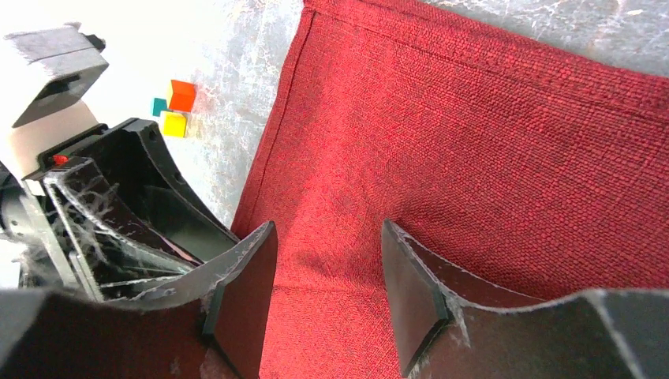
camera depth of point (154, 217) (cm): 24
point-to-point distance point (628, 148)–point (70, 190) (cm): 22
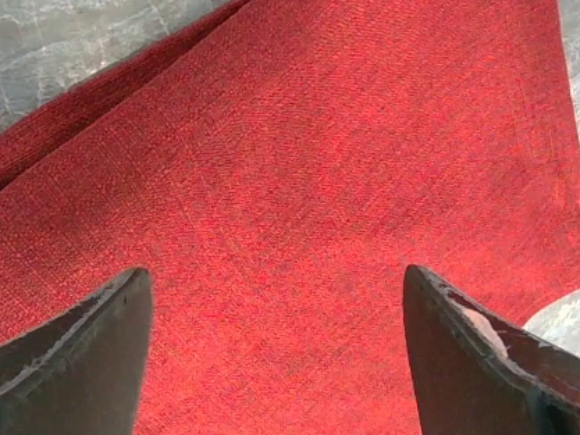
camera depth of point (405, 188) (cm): 25
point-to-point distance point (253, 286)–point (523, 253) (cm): 17
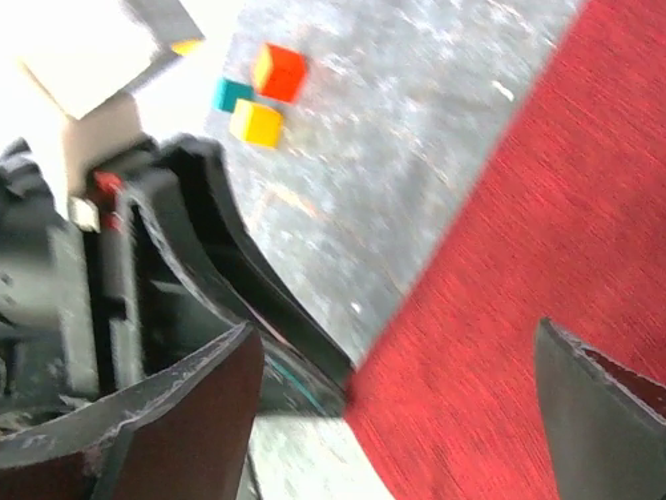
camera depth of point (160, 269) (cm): 21
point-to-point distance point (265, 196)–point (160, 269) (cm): 22
